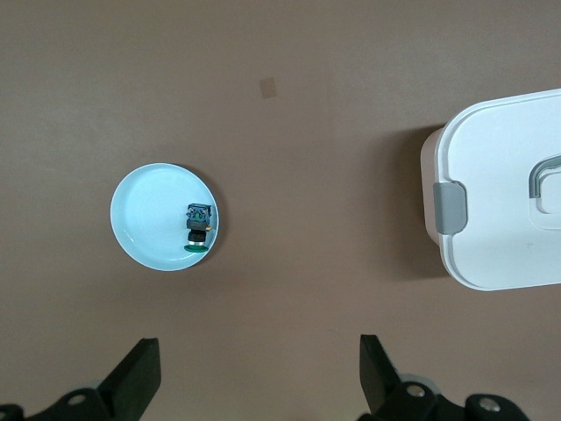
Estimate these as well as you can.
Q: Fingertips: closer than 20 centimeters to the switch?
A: no
